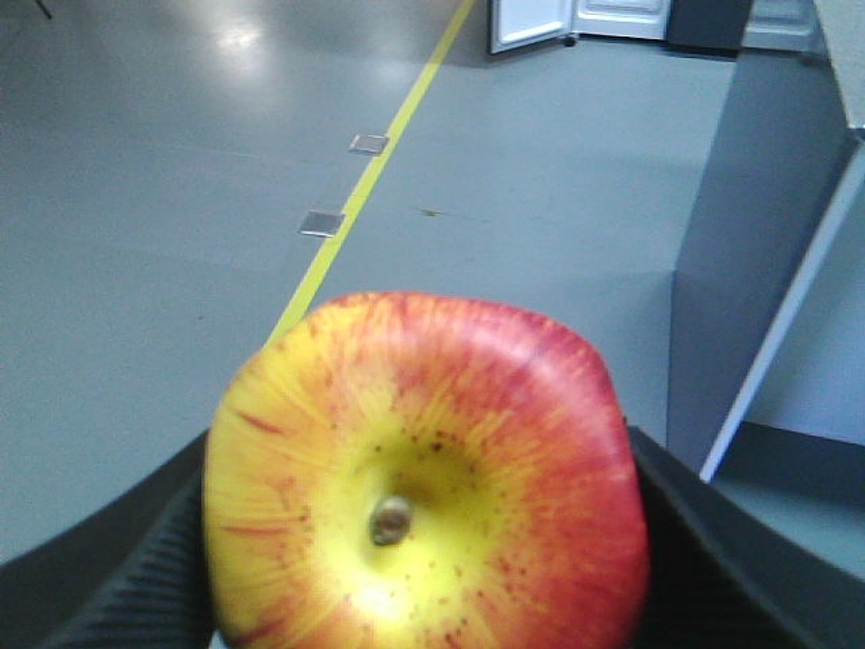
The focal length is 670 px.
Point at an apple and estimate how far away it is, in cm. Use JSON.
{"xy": [446, 407], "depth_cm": 10.0}
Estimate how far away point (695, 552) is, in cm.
8.5
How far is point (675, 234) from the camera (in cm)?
190.8
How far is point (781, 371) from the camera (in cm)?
131.9
